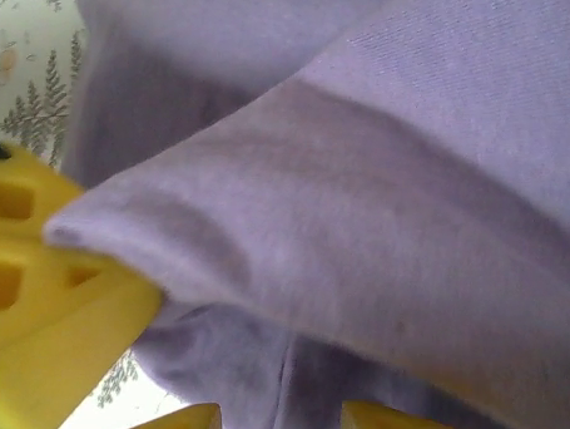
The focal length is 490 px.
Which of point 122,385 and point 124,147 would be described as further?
point 122,385

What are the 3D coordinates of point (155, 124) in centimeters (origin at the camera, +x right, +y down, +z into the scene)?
(-4.6, -3.2, 17.5)

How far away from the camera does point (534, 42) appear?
97mm

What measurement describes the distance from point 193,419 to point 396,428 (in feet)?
0.110

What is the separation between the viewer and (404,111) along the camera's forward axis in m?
0.102

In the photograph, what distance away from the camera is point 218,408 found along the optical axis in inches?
3.40

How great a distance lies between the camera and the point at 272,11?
155 millimetres

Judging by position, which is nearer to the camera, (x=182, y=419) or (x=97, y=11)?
(x=182, y=419)

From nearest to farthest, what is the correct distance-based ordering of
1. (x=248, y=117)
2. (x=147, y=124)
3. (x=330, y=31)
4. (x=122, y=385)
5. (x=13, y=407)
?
1. (x=13, y=407)
2. (x=248, y=117)
3. (x=330, y=31)
4. (x=147, y=124)
5. (x=122, y=385)

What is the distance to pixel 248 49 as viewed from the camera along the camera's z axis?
0.516ft

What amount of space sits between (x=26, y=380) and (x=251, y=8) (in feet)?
0.419

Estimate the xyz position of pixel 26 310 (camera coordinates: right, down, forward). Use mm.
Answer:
(-41, 15, 75)

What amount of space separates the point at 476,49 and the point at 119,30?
13.5cm

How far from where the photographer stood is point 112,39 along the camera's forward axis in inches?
7.28

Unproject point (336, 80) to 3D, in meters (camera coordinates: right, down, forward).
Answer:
(0.011, -0.027, 0.103)

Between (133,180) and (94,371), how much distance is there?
0.038 meters

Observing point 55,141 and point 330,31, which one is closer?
point 330,31

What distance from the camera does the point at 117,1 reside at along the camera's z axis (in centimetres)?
18.8

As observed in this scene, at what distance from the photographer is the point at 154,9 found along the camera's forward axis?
0.579 ft

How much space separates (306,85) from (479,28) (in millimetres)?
35

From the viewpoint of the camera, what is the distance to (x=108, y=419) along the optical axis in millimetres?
221

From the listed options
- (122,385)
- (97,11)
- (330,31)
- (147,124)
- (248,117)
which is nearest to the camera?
(248,117)

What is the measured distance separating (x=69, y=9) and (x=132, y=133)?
117 mm
